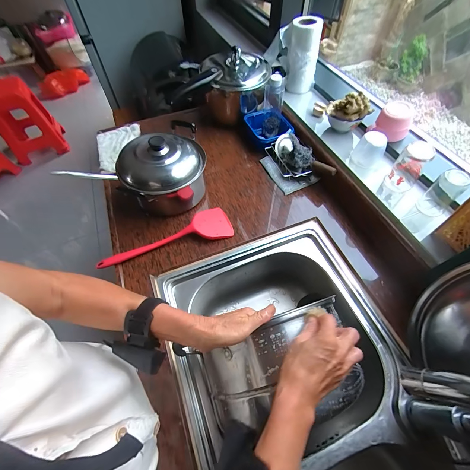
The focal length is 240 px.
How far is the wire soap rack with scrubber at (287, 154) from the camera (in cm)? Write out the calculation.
Opposite edges: (279, 136), (308, 175)
Actual size ≈ 13.6 cm
Size in pixels = √((308 − 279)² + (175 − 136)²) = 49 px
Depth = focal length × actual size ÷ size in pixels = 240 × 13.6 ÷ 49 = 66.6 cm
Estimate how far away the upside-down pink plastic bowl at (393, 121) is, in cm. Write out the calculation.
Opposite edges: (408, 103), (388, 142)
Actual size ≈ 10.6 cm
Size in pixels = √((408 − 388)² + (142 − 103)²) = 44 px
Depth = focal length × actual size ÷ size in pixels = 240 × 10.6 ÷ 44 = 57.8 cm
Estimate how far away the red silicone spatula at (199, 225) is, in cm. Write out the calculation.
Opposite edges: (96, 265), (234, 232)
Actual size ≈ 34.7 cm
Size in pixels = √((234 − 96)² + (265 − 232)²) = 142 px
Depth = focal length × actual size ÷ size in pixels = 240 × 34.7 ÷ 142 = 58.6 cm
